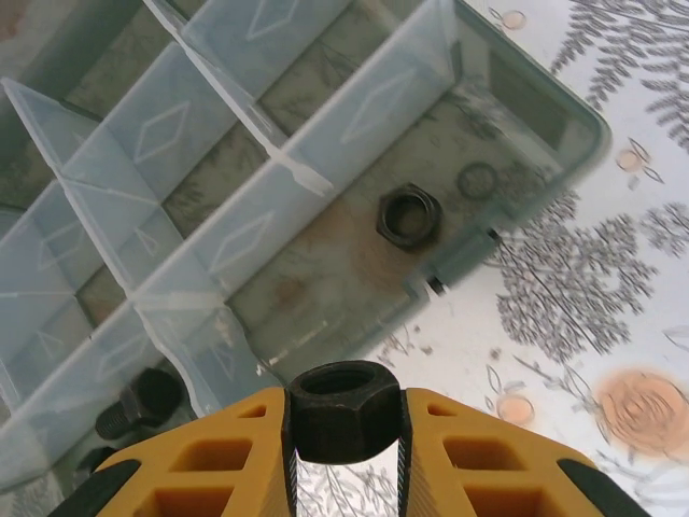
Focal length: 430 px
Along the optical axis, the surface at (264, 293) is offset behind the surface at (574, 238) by 0.04 m.
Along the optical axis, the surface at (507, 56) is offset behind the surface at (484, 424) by 0.06 m.
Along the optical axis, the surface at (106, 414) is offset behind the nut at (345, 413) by 0.12 m.
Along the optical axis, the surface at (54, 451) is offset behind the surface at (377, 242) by 0.03 m.
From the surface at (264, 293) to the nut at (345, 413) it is 0.12 m.
